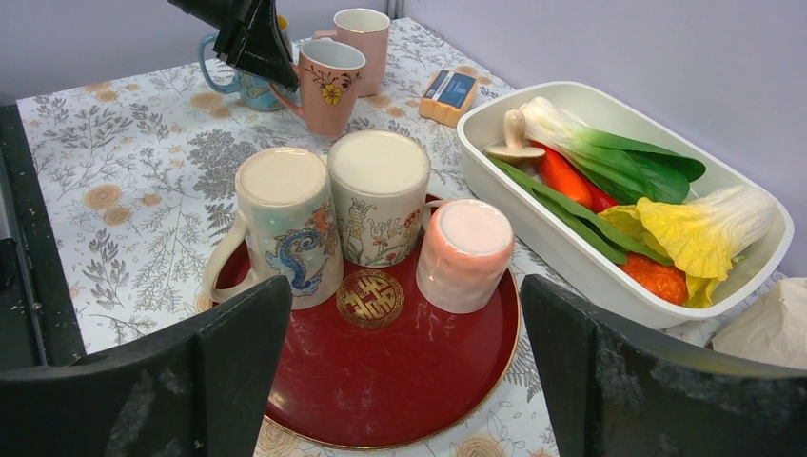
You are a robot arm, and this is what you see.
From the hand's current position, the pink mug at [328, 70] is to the left.
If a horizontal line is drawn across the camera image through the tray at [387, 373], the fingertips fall above it.
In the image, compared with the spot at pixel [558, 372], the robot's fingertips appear higher.
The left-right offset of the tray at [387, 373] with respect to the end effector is 17 millimetres left.
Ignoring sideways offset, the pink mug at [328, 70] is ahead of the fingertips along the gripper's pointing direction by 377 millimetres.
